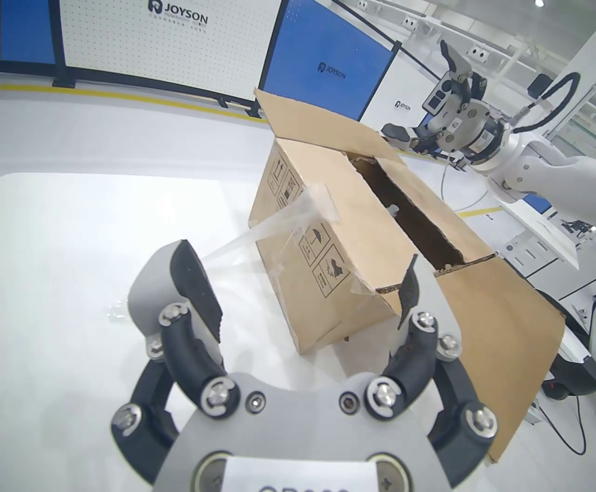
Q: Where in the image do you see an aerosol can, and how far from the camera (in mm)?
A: I can't tell, because I don't see any aerosol can.
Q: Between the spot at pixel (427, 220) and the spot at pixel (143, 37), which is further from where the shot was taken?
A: The spot at pixel (143, 37) lies farther out.
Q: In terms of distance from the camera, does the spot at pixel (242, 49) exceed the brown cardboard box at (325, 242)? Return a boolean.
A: true
